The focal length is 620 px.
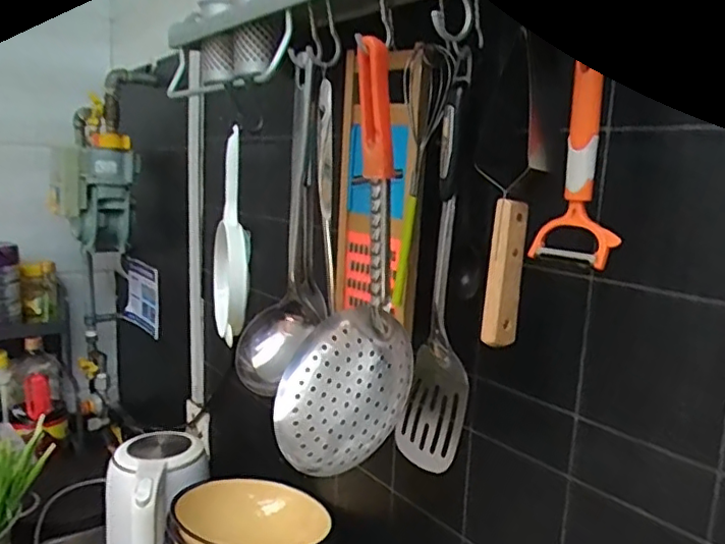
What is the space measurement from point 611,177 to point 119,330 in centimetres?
126.9

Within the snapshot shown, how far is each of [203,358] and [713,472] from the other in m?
0.913

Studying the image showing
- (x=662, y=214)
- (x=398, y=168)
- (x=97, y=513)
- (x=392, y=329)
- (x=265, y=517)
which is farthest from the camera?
(x=97, y=513)

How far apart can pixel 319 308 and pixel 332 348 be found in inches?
2.24

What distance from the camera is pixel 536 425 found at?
52.8cm

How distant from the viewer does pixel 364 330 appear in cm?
53.6

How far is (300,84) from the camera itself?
22.17 inches

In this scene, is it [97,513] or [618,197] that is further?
[97,513]

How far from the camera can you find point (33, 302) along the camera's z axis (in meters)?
1.329

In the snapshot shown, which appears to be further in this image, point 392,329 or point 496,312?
point 392,329

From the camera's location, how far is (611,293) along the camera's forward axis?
18.47 inches

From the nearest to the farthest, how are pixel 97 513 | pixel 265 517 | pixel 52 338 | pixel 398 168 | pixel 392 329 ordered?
1. pixel 392 329
2. pixel 398 168
3. pixel 265 517
4. pixel 97 513
5. pixel 52 338

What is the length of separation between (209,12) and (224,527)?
0.636 meters

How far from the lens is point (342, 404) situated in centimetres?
52.5

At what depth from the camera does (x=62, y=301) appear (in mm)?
1370

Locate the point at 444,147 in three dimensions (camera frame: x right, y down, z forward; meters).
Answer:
(0.068, -0.104, 0.512)

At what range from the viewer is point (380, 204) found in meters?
0.499

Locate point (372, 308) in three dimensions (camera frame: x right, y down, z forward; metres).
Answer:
(0.008, 0.031, 0.522)

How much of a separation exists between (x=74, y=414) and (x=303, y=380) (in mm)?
1082

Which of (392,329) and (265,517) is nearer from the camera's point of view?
(392,329)

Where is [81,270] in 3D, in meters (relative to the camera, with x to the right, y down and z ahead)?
(-0.648, -0.004, 1.423)

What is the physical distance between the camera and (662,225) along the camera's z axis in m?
0.437
